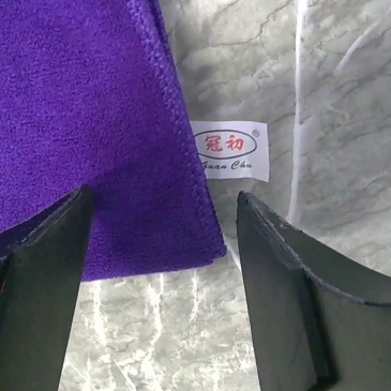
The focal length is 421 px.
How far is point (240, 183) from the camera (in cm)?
15.8
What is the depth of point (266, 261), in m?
0.099
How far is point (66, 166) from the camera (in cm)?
15.0
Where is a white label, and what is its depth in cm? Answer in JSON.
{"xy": [228, 149], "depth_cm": 15.4}
